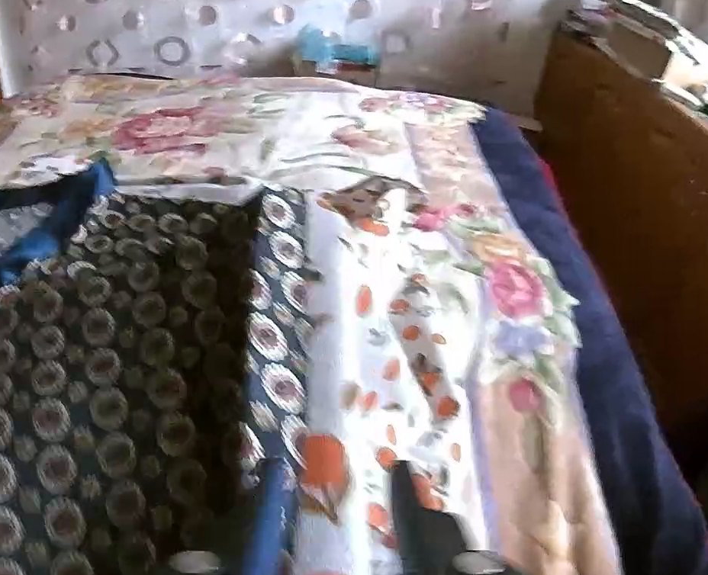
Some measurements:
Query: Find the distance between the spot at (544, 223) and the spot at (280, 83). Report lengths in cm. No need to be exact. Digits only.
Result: 78
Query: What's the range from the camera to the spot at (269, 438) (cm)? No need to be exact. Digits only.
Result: 16
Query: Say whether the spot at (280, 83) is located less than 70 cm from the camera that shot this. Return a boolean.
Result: False
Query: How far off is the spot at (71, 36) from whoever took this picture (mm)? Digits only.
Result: 1564
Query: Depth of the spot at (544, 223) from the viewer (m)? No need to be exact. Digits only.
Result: 0.85
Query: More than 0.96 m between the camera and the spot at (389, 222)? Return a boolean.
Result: False
